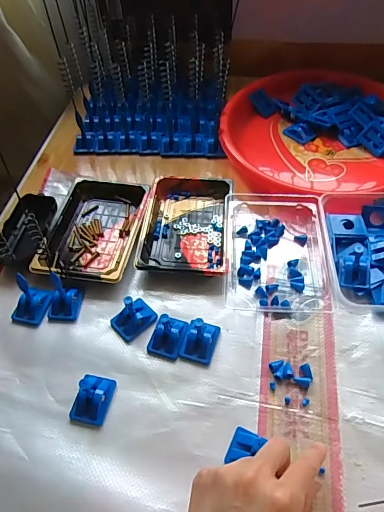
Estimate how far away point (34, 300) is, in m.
0.421
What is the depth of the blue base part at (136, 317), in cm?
42.7
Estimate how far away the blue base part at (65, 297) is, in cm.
43.9
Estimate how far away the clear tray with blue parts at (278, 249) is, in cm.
48.6
